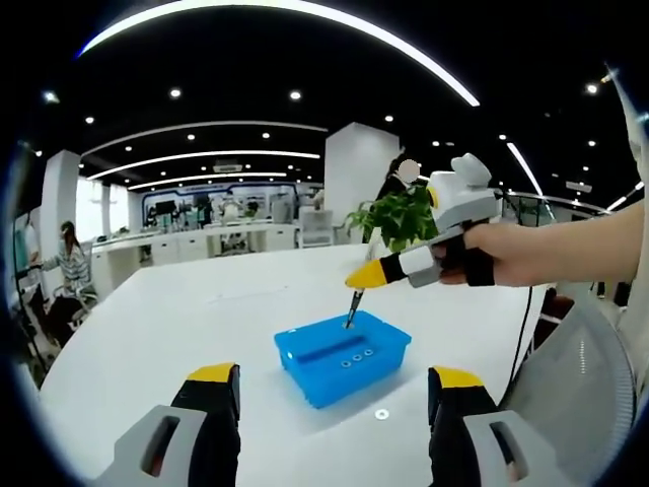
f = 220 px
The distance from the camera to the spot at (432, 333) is 385 mm.
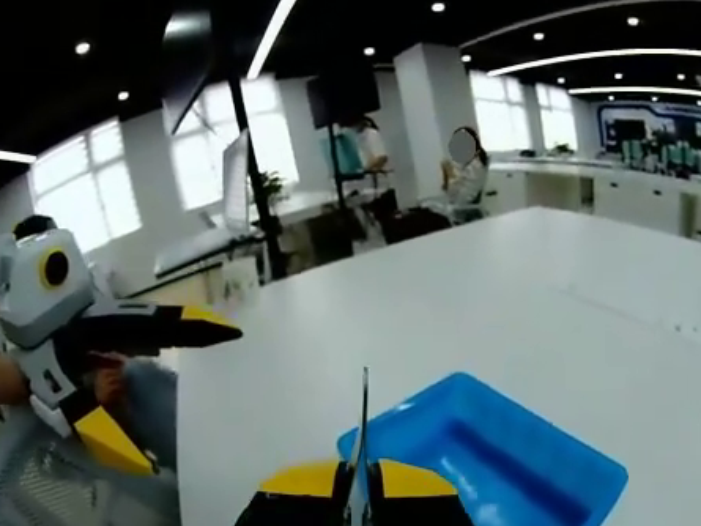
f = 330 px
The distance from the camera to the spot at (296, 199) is 2924 mm.
